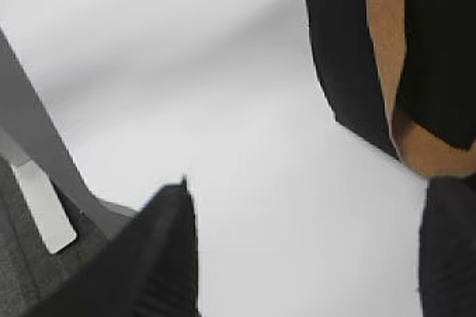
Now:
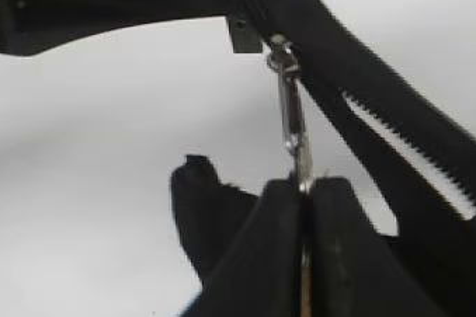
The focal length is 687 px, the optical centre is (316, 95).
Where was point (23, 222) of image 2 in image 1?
[127, 119]
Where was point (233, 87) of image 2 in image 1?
[254, 14]
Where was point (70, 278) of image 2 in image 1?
[175, 134]
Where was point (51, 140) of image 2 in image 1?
[131, 75]
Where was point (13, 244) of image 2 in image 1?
[125, 132]
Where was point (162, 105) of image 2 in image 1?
[206, 36]
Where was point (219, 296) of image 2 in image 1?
on the gripper
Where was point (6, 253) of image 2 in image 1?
[121, 137]
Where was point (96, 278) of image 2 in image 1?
[193, 129]
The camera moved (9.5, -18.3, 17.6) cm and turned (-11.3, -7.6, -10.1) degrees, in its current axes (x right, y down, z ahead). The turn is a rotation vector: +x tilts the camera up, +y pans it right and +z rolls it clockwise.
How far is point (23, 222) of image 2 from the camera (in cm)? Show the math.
Same point in image 1: (127, 119)
Lens distortion: small
Without the rotation = (127, 119) rotated by (11.3, 7.6, 10.1) degrees = (230, -41)
Parallax in y = -41 − 222 = -263 px
Pixels from centre = -41 − 95 = -136 px
Depth = (focal length × move down − pixels from centre × move ahead) ÷ parallax = (687 × (-18.3) − (-136) × 17.6) ÷ (-263) = (-12572.1 − (-2393.6)) ÷ (-263) = -10178.5 ÷ (-263) = 38.7 cm
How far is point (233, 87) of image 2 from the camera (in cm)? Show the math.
Same point in image 1: (254, 14)
Lens distortion: small
Without the rotation = (254, 14) rotated by (11.3, 7.6, 10.1) degrees = (373, -130)
Parallax in y = -130 − 87 = -217 px
Pixels from centre = -130 − 95 = -225 px
Depth = (focal length × move down − pixels from centre × move ahead) ÷ parallax = (687 × (-18.3) − (-225) × 17.6) ÷ (-217) = (-12572.1 − (-3960)) ÷ (-217) = -8612.1 ÷ (-217) = 39.7 cm
